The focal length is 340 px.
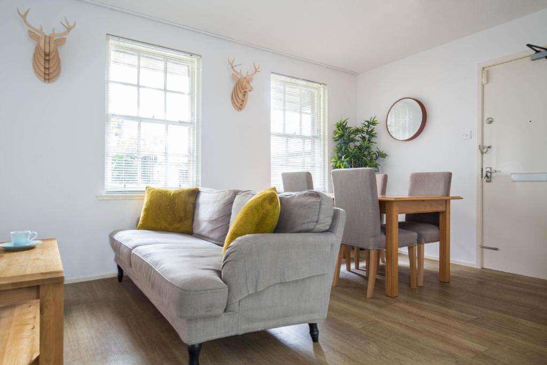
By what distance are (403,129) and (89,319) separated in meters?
4.04

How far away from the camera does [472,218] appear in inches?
149

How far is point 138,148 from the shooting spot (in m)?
3.42

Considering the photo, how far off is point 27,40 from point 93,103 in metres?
0.68

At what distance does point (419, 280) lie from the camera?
2951mm

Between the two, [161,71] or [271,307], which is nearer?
[271,307]

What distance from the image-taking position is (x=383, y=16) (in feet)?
11.2

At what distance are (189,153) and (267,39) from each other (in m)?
1.61

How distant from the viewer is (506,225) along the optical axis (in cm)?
349

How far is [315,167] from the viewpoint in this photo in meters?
4.80

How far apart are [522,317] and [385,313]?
2.93 ft

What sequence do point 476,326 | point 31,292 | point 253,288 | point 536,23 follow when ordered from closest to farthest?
point 31,292
point 253,288
point 476,326
point 536,23

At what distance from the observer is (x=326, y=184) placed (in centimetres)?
485

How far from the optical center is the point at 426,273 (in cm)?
343

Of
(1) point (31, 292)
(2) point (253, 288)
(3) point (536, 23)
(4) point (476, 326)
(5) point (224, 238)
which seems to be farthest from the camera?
(3) point (536, 23)

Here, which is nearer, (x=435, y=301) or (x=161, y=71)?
(x=435, y=301)

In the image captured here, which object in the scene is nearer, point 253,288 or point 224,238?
point 253,288

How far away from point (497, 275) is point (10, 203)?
14.7ft

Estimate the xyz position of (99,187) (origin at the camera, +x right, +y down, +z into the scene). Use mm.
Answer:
(-1622, 45, 3170)

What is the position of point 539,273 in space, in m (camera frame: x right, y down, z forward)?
(2.54, 0.87, 3.25)

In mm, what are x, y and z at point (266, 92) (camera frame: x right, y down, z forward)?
(-83, -1122, 4262)

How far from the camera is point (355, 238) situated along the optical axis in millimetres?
2729

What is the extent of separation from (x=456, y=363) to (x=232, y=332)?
1.10m
